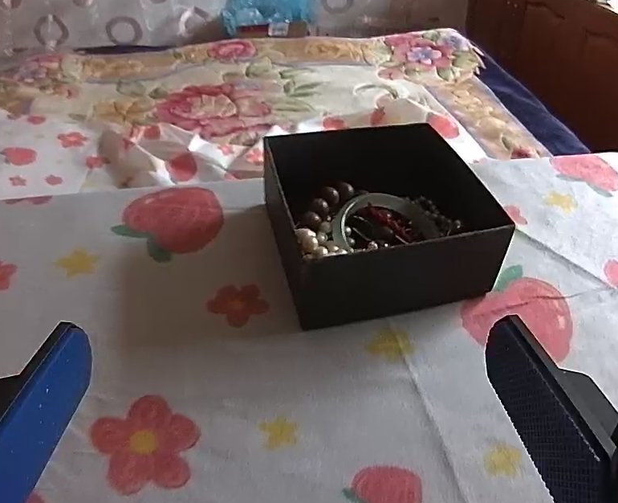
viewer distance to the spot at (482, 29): 203.3 centimeters
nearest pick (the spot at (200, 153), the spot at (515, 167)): The spot at (515, 167)
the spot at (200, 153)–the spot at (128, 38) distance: 133.8 centimeters
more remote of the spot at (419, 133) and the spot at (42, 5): The spot at (42, 5)
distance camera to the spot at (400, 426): 23.7 centimeters
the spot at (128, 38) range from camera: 186.5 centimeters
